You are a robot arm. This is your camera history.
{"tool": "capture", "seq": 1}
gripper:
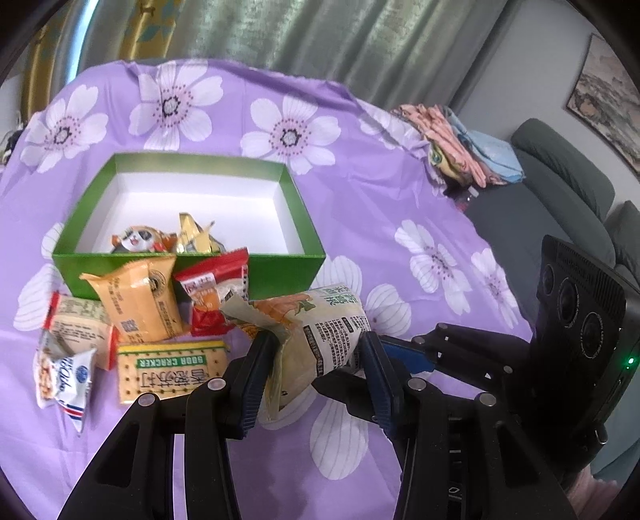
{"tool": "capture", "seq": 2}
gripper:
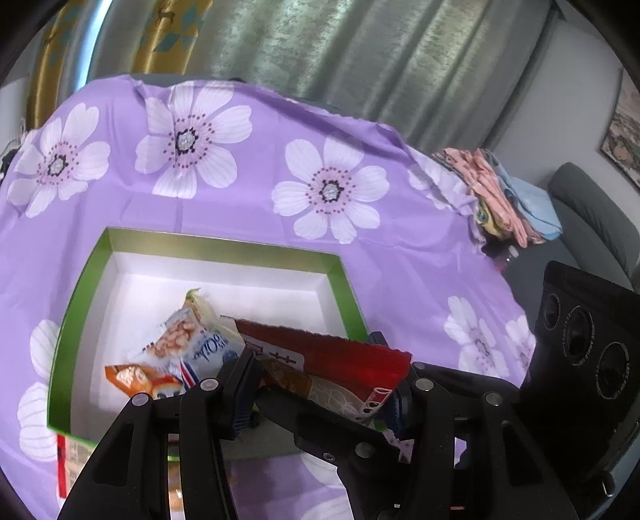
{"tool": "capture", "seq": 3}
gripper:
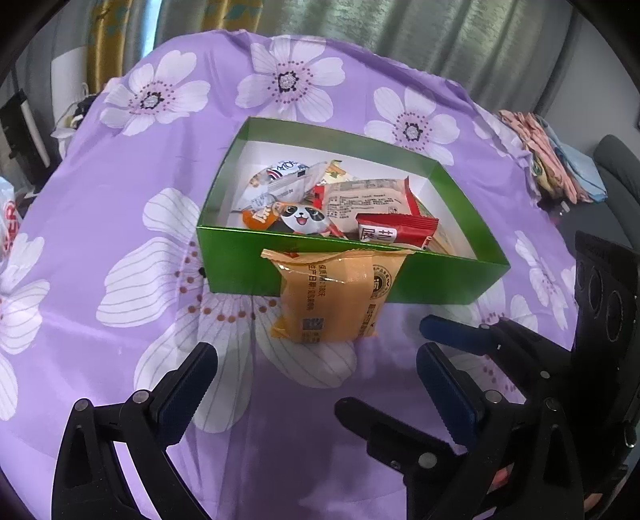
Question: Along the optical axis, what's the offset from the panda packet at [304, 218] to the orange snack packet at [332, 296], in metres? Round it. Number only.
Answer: -0.03

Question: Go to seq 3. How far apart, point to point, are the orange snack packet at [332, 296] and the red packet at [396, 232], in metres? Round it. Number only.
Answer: 0.08

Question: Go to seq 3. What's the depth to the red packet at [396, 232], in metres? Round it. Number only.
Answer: 0.17

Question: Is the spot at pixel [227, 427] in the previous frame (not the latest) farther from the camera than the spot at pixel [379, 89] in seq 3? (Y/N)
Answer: N

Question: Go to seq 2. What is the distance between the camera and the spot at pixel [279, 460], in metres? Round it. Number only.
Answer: 0.17

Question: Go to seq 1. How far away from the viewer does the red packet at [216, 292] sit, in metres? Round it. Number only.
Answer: 0.20

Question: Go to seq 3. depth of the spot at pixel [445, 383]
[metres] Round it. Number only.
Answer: 0.08

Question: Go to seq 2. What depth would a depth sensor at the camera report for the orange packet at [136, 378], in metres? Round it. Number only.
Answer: 0.14

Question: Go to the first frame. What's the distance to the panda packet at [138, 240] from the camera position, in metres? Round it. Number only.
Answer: 0.18

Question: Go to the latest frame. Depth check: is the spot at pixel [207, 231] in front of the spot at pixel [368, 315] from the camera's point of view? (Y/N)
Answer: Y

